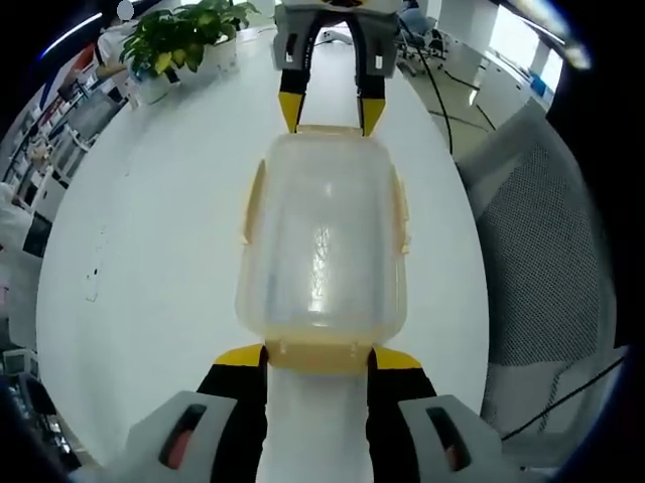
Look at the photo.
what depth is the end latch at <320, 354> at
Reply in plain English. -> Roughly 0.111 m.
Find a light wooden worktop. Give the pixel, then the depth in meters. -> The camera can't see the light wooden worktop from here.
